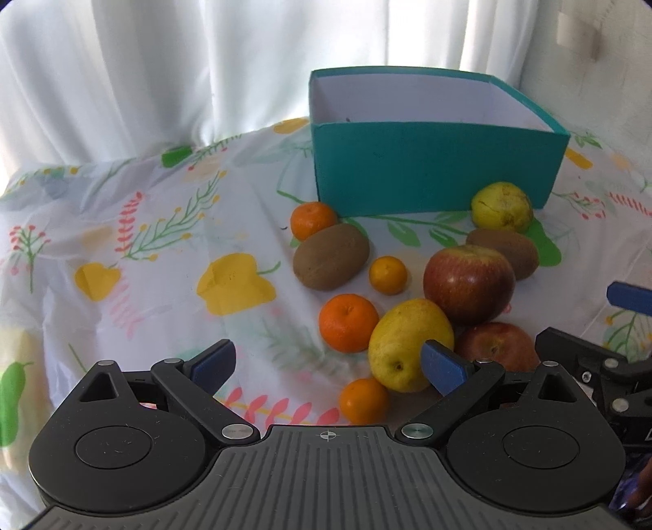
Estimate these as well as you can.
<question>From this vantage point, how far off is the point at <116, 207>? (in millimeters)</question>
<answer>364 millimeters.</answer>
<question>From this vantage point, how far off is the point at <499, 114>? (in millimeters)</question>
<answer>366 millimeters.</answer>
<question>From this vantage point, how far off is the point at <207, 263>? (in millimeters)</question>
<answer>288 millimeters.</answer>
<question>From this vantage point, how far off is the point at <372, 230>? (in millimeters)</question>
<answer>301 millimeters.</answer>
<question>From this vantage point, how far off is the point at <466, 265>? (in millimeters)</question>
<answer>186 millimeters.</answer>
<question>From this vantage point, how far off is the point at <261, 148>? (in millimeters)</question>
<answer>426 millimeters.</answer>
